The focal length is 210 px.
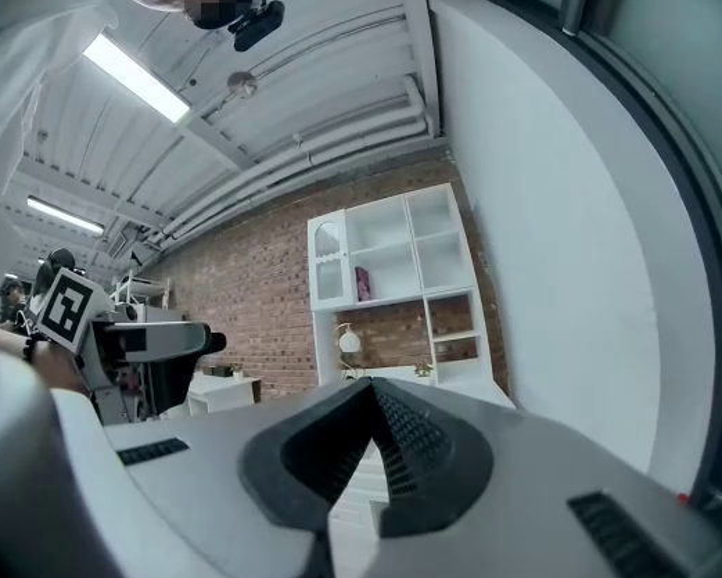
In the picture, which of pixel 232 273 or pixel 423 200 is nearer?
pixel 423 200

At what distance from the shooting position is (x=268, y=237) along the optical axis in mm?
1909

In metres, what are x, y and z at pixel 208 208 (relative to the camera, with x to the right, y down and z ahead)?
(-1.820, -0.932, 2.093)

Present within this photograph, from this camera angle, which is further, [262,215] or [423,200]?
[262,215]

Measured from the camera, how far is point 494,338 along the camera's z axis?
1258 millimetres

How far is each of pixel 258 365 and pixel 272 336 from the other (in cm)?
33.9

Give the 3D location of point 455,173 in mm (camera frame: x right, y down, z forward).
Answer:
(760, -936, 1465)

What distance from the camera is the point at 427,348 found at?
1363 mm

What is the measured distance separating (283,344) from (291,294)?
438 millimetres

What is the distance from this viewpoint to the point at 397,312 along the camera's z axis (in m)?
1.449

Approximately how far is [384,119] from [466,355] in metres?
1.903

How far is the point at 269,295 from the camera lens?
72.03 inches

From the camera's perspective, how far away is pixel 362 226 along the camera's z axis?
1.511 meters

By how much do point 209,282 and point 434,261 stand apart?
2374mm

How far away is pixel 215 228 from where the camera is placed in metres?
2.208

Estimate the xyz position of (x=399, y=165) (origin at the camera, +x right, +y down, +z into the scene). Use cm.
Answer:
(32.8, -107.0, 162.5)

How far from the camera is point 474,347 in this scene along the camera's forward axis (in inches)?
48.36

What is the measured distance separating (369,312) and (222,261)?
1.767 m

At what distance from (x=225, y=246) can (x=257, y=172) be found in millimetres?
899

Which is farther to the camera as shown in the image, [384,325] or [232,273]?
[232,273]

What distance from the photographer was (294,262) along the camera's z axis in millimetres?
1781
